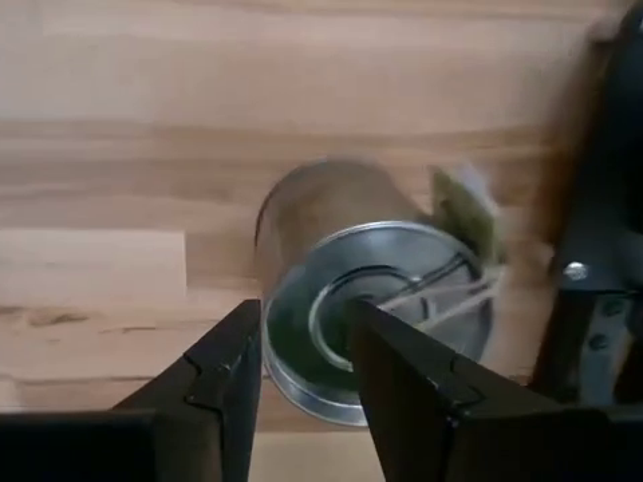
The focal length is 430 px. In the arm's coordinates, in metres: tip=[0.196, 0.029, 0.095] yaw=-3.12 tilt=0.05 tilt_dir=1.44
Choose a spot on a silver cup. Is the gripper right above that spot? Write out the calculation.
Silver cup: pixel (370, 252)
Spot straight below the gripper: (307, 274)
Error right in the picture ≈ 0.018 m
Error up in the picture ≈ 0.007 m
Picture right, in the arm's axes = (cos(yaw), sin(yaw)) = (cos(-3.12), sin(-3.12)) = (-1.000, -0.022)
Picture up, in the arm's axes = (-sin(yaw), cos(yaw)) = (0.022, -1.000)
Move = error right × picture right + error up × picture up = 0.018 × (-1.000, -0.022) + 0.007 × (0.022, -1.000) = (-0.018, -0.007) m
Goal = tip + move = (0.196, 0.029) + (-0.018, -0.007) = (0.178, 0.022) m
Length of the move = √((-0.018)² + (-0.007)²) = 0.019 m
Lined up (within 0.02 m)? 0.019 < 0.02, so yes
